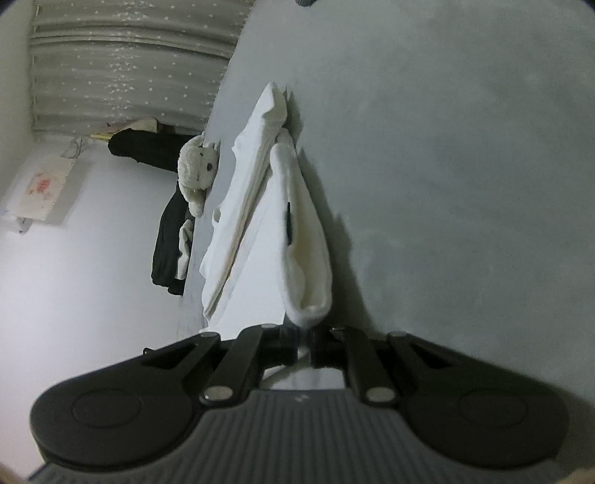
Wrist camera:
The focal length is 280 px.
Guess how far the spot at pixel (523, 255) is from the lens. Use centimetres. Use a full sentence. Relative to the camera, the spot at pixel (523, 255) sits at a depth of 6.5 centimetres.
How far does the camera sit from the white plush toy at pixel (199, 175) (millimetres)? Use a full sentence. The white plush toy at pixel (199, 175) sits 708 millimetres from the camera.
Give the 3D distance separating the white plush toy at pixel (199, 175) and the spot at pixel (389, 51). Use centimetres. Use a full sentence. Going straight from the white plush toy at pixel (199, 175) to the spot at pixel (389, 51) covers 67.1 centimetres.
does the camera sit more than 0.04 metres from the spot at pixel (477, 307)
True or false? True
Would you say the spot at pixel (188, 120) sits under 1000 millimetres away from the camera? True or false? False
